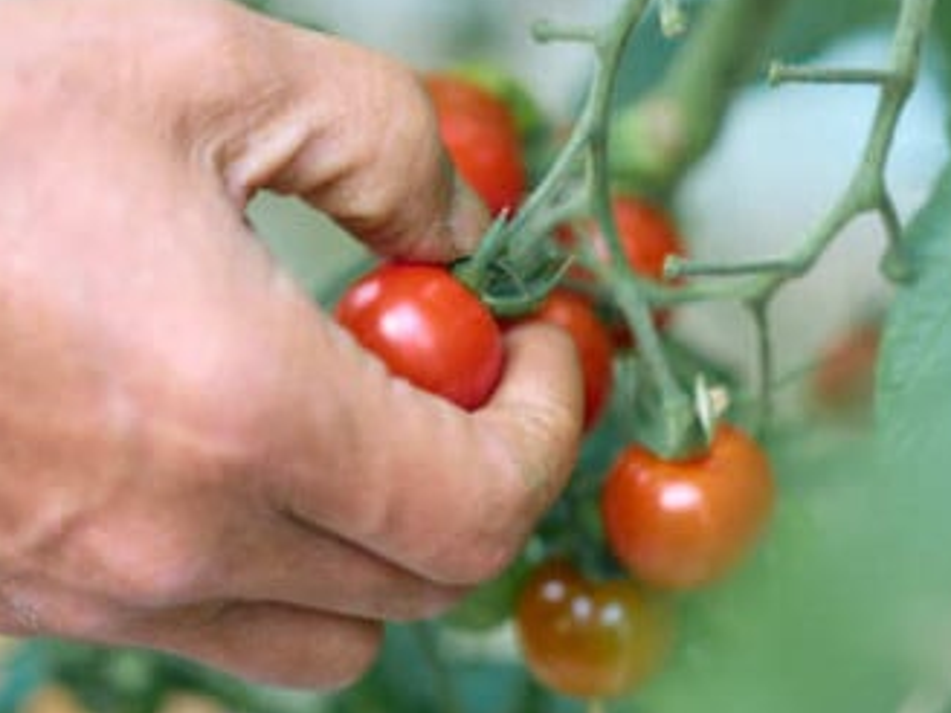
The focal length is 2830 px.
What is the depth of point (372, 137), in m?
0.397
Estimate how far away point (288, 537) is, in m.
0.385
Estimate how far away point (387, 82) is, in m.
0.399
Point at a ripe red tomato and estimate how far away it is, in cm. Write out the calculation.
Location: (688, 508)
Edges: (610, 543), (769, 473)
Size in pixels = sqrt((769 - 610)**2 + (543 - 473)**2) = 174 px
Real size ~ 2.6 cm
Distance from the camera = focal length * real size / size in pixels = 2830 * 2.6 / 174 = 42.3 cm
